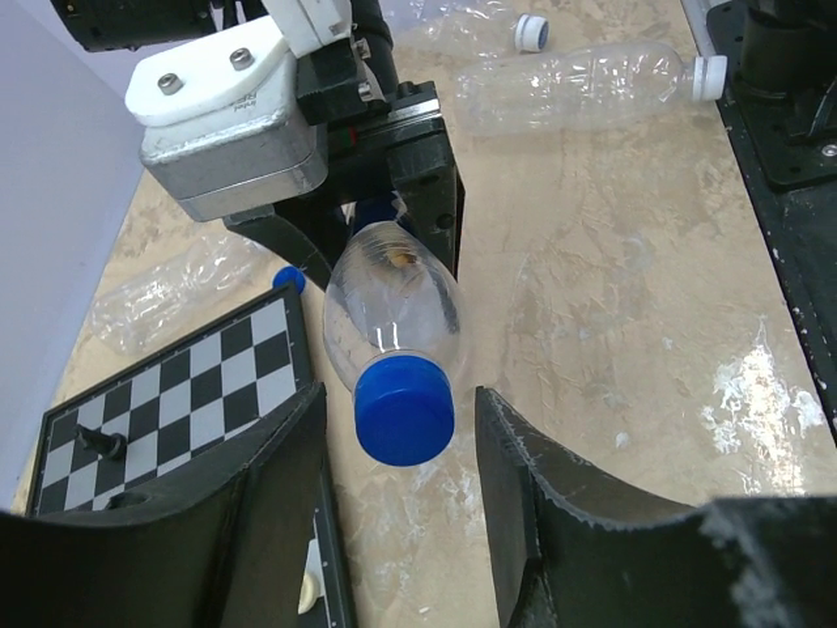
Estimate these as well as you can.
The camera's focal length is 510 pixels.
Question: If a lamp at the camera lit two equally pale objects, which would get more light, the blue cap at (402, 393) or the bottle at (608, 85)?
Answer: The blue cap

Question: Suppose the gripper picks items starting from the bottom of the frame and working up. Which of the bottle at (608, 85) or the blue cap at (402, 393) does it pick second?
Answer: The bottle

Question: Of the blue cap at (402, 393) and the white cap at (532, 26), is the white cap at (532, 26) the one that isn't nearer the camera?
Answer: Yes

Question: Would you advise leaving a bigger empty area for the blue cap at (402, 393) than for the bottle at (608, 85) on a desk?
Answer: No

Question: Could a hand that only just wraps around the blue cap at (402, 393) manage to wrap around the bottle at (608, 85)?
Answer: No

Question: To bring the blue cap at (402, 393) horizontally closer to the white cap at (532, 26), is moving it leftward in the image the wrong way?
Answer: Yes

